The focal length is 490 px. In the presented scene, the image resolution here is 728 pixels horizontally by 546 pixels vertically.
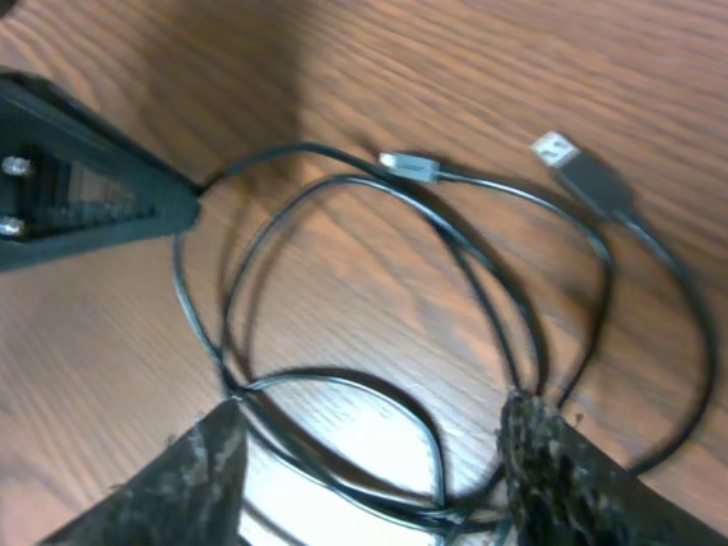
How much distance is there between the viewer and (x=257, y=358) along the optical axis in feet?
0.77

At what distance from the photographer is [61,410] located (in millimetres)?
279

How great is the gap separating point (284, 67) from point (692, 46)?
0.18 meters

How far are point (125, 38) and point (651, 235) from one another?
1.040ft

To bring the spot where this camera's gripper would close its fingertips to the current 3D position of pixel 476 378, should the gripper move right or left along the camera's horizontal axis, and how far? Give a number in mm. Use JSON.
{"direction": "right", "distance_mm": 45}

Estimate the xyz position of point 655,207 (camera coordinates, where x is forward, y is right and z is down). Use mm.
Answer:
(179, 107, -24)

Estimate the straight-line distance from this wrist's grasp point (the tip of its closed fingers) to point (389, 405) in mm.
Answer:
113

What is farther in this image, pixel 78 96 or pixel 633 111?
pixel 78 96

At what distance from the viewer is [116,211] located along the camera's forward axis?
19.1 centimetres

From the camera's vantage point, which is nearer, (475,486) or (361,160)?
(475,486)

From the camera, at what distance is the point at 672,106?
7.14 inches

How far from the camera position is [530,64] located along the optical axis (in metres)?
0.20

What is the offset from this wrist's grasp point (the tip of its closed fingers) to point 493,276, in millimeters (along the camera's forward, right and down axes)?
(102, 52, -33)

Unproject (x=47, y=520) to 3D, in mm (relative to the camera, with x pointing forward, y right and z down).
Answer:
(269, -175, 137)

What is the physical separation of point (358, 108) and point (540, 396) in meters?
0.15

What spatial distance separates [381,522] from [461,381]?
2.62 inches

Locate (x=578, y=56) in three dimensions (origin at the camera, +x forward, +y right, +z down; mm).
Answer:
(198, 87, -87)

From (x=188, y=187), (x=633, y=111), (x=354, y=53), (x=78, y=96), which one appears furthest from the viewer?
(x=78, y=96)

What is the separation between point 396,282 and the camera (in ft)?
0.70

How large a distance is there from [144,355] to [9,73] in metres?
0.14

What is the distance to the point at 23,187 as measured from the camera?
0.17 meters

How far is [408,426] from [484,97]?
14.2 cm

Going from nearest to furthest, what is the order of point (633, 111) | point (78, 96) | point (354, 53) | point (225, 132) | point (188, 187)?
point (633, 111) < point (188, 187) < point (354, 53) < point (225, 132) < point (78, 96)

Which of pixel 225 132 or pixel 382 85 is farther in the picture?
pixel 225 132

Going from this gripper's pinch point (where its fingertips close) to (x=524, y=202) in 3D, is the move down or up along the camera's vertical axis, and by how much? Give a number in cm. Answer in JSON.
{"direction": "up", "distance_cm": 6.3}

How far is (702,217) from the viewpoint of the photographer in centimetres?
17.2

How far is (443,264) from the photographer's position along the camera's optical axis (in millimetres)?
206
